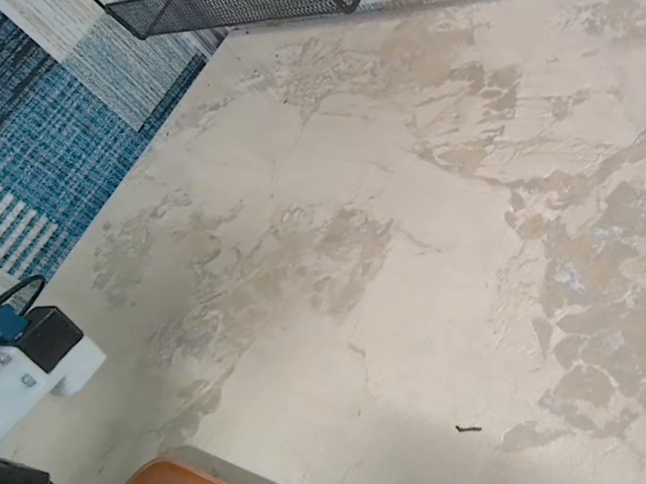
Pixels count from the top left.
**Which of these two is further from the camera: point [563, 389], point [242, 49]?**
point [242, 49]

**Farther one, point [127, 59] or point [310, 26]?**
point [127, 59]

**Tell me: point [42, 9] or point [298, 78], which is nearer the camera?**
point [298, 78]

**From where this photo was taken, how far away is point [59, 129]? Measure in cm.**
79.5

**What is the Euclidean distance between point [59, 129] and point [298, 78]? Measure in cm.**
30.8

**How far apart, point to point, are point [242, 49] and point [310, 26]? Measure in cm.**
10.6

